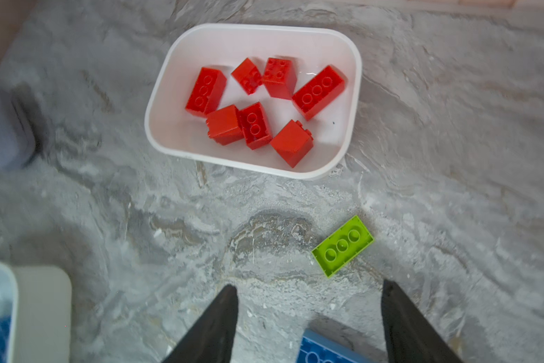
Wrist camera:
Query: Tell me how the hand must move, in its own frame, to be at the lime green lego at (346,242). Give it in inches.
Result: 1.8 right; 3.9 down; 5.1 forward
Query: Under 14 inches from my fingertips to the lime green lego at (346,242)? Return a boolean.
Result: true
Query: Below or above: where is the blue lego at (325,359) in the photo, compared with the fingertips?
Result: below
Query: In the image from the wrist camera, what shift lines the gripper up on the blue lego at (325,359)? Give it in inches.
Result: 0.8 right; 6.7 down
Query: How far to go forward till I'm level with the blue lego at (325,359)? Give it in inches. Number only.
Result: 2.3
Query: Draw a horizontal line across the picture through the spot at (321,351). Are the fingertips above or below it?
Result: above
